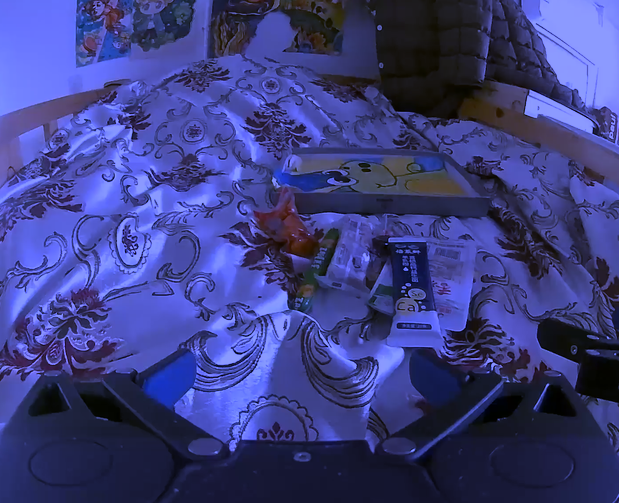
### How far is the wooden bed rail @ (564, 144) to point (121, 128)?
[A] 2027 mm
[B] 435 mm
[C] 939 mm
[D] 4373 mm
C

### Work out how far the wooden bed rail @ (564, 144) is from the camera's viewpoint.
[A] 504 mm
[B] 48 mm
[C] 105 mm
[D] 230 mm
A

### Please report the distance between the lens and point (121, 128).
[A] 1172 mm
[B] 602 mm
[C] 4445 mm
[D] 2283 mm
B

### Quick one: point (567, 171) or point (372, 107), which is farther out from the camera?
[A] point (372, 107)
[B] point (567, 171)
A

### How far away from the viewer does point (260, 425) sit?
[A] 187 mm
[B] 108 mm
A

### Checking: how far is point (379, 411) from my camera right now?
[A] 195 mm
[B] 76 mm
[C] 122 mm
A

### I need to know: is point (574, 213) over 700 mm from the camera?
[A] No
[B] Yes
A

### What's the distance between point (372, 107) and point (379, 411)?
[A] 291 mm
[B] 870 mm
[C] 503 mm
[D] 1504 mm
B

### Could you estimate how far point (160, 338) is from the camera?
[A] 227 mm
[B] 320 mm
A

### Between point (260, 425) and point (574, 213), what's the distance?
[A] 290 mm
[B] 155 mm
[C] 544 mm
C

